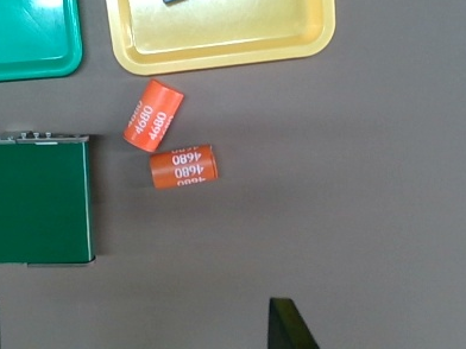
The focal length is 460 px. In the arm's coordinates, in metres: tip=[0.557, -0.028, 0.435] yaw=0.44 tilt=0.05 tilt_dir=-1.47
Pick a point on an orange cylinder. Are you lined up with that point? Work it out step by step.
Orange cylinder: pixel (184, 166)
Where the gripper would land: (161, 135)
Gap right in the picture ≈ 0.028 m
Gap up in the picture ≈ -0.040 m
Picture right, in the arm's axes = (cos(yaw), sin(yaw)) = (cos(0.44), sin(0.44)) = (0.905, 0.426)
Picture up, in the arm's axes = (-sin(yaw), cos(yaw)) = (-0.426, 0.905)
Move = gap right × picture right + gap up × picture up = 0.028 × (0.905, 0.426) + (-0.040) × (-0.426, 0.905) = (0.042, -0.024) m
Goal = tip + move = (0.557, -0.028) + (0.042, -0.024) = (0.599, -0.052) m
Length of the move = √(0.042² + (-0.024)²) = 0.048 m
Lined up (within 0.02 m)? 0.048 ≥ 0.02, so no
